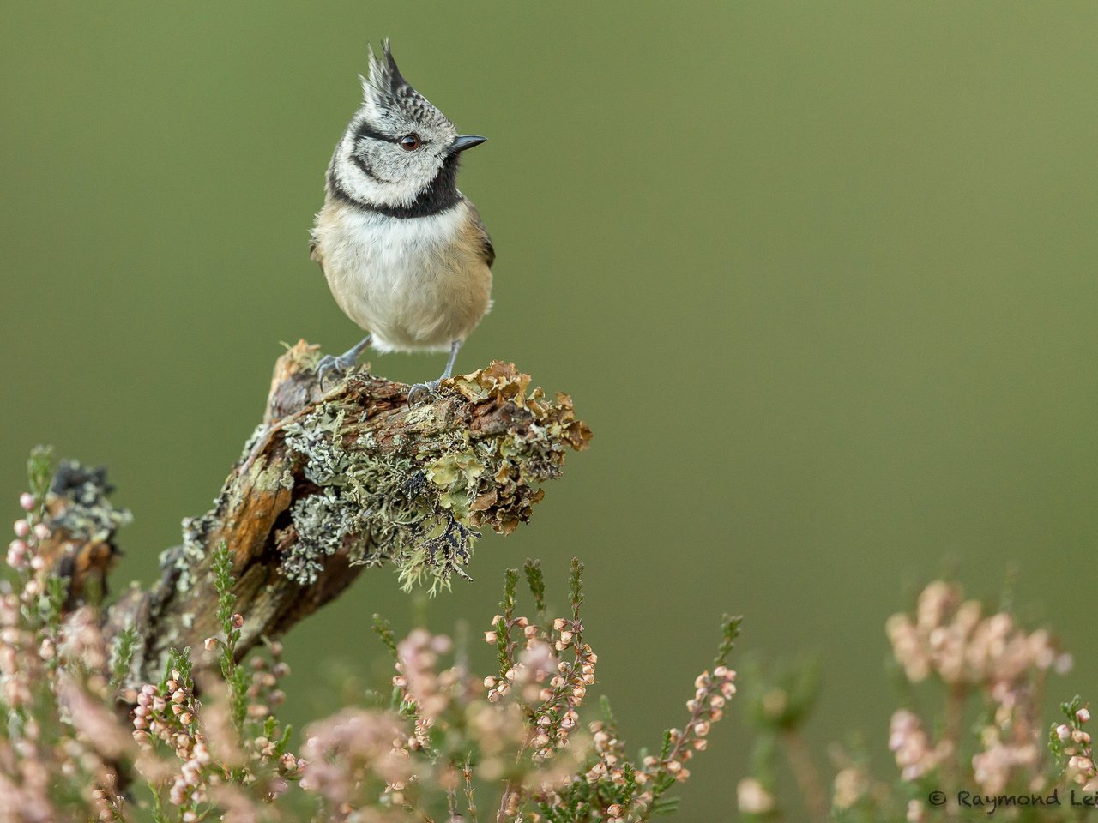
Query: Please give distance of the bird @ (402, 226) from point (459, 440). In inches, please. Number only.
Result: 5.5
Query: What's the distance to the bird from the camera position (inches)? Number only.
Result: 18.7
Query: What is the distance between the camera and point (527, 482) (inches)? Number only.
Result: 13.7
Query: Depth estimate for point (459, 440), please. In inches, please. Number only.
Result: 13.8
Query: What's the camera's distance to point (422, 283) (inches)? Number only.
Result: 18.7
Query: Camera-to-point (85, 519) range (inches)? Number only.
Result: 15.7
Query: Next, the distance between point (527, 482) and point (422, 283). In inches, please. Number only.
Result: 5.5
